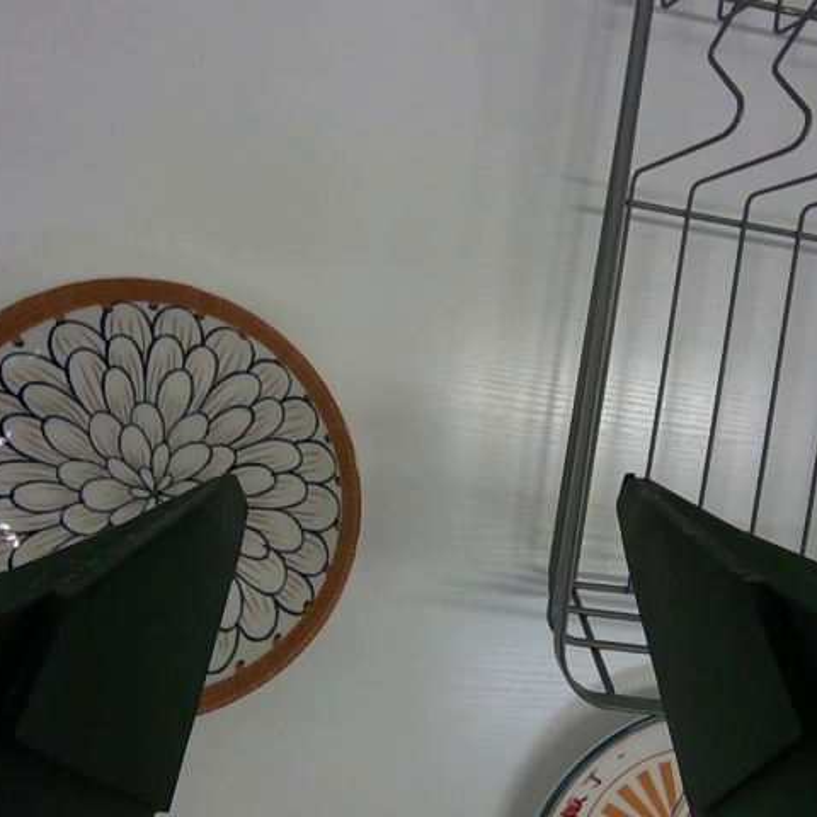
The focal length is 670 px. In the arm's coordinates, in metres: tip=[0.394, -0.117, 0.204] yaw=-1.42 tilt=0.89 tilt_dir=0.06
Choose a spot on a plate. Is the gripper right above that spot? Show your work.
Plate: at (108, 395)
Going straight down, the gripper lands at: (397, 450)
Error right in the picture: about -0.138 m
Error up in the picture: about 0.028 m
Picture right, in the arm's axes = (cos(yaw), sin(yaw)) = (cos(-1.42), sin(-1.42)) = (0.150, -0.989)
Picture up, in the arm's axes = (-sin(yaw), cos(yaw)) = (0.989, 0.150)
Move = error right * picture right + error up * picture up = -0.138 * (0.150, -0.989) + 0.028 * (0.989, 0.150) = (0.007, 0.141) m
New position = tip + move = (0.394, -0.117) + (0.007, 0.141) = (0.401, 0.024) m
Distance to move = sqrt(0.007^2 + 0.141^2) = 0.141 m
Lined up (within 0.02 m)? 0.141 >= 0.02, so no
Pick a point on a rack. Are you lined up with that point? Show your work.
Rack: at (804, 251)
Going straight down, the gripper lands at: (397, 450)
Error right in the picture: about 0.219 m
Error up in the picture: about 0.105 m
Picture right, in the arm's axes = (cos(yaw), sin(yaw)) = (cos(-1.42), sin(-1.42)) = (0.150, -0.989)
Picture up, in the arm's axes = (-sin(yaw), cos(yaw)) = (0.989, 0.150)
Move = error right * picture right + error up * picture up = 0.219 * (0.150, -0.989) + 0.105 * (0.989, 0.150) = (0.137, -0.201) m
New position = tip + move = (0.394, -0.117) + (0.137, -0.201) = (0.531, -0.318) m
Distance to move = sqrt(0.137^2 + (-0.201)^2) = 0.243 m
Lined up (within 0.02 m)? 0.243 >= 0.02, so no
